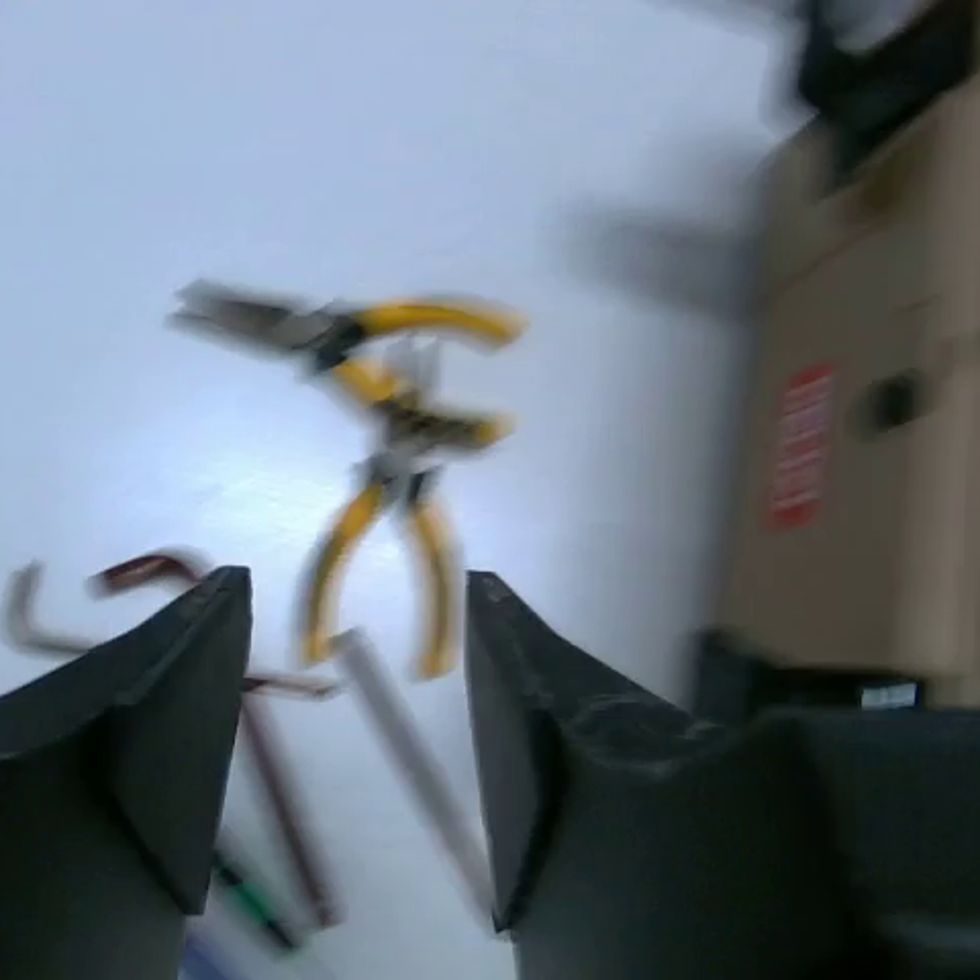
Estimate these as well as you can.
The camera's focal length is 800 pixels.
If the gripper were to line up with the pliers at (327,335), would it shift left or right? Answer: The answer is left.
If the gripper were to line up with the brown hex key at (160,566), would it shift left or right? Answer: The answer is left.
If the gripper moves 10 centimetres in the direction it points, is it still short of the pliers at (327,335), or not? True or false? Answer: True
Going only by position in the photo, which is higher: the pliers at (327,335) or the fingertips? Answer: In the photo, the pliers at (327,335) appears higher than the fingertips.
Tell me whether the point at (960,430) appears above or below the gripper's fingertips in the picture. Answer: In the picture, the point at (960,430) is above the gripper's fingertips.
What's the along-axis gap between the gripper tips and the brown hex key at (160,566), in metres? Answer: 0.121 metres more.
